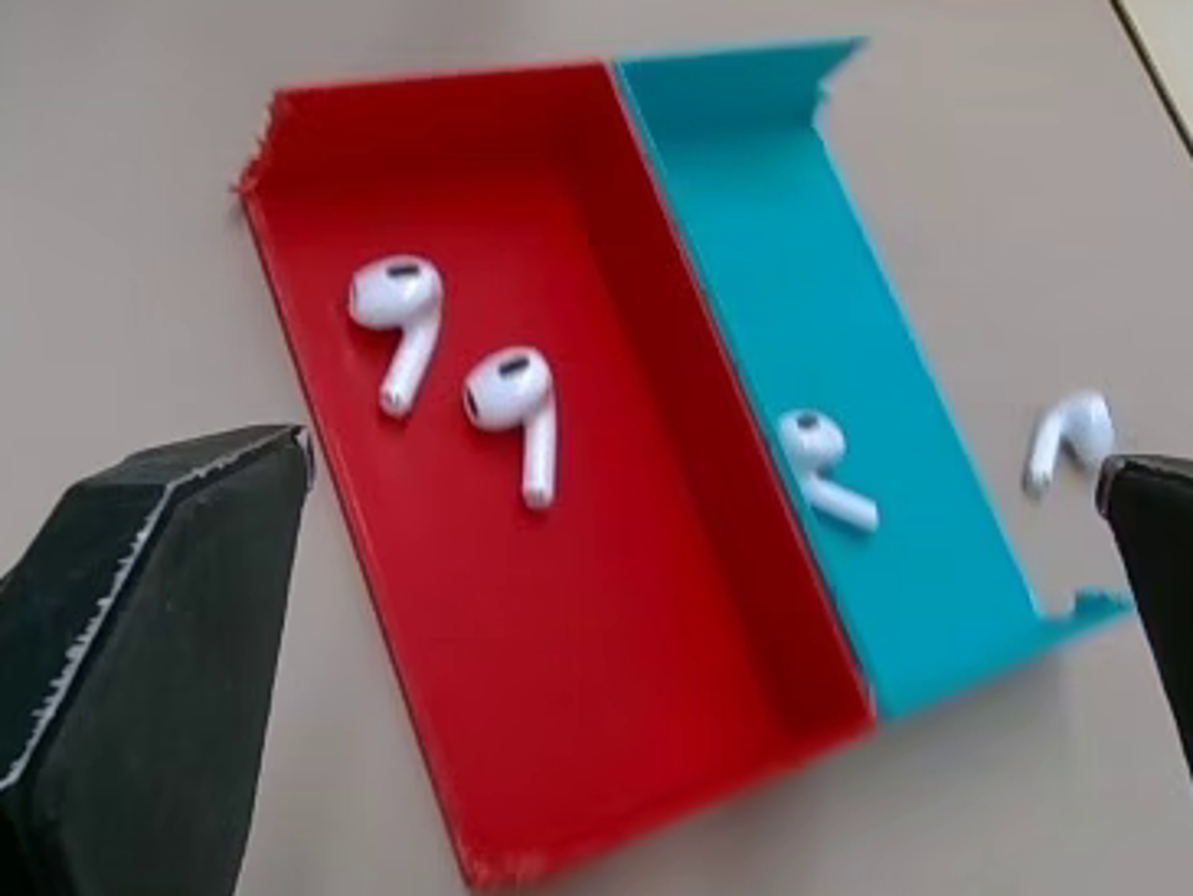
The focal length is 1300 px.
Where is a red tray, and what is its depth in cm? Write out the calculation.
Pixel: (622, 655)
Opposite edges: (346, 507), (737, 379)
Size in pixels = sqrt((737 - 346)**2 + (507 - 379)**2) = 411 px
Actual size ~ 7.9 cm
Depth = focal length * actual size / size in pixels = 1300 * 7.9 / 411 = 25.0 cm
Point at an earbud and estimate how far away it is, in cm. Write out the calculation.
Pixel: (397, 295)
Opposite edges: (397, 256), (397, 416)
Size in pixels = 416 - 256 = 160 px
Actual size ~ 3.3 cm
Depth = focal length * actual size / size in pixels = 1300 * 3.3 / 160 = 26.8 cm
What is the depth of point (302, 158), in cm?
25.5
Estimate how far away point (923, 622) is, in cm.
28.1
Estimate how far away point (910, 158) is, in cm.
34.4
